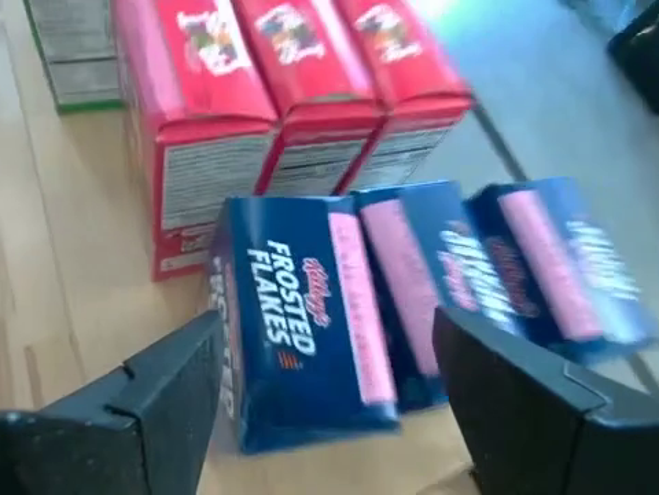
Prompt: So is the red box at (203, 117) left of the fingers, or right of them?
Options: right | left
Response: left

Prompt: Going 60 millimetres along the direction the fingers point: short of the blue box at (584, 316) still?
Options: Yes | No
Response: No

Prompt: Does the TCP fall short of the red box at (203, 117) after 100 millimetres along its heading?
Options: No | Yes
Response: No

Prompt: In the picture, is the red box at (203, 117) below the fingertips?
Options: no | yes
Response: no

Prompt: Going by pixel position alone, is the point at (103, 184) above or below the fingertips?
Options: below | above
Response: above

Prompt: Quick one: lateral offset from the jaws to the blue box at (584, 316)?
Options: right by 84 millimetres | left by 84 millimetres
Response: right by 84 millimetres

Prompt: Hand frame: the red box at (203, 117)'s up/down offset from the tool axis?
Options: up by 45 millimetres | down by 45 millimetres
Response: up by 45 millimetres

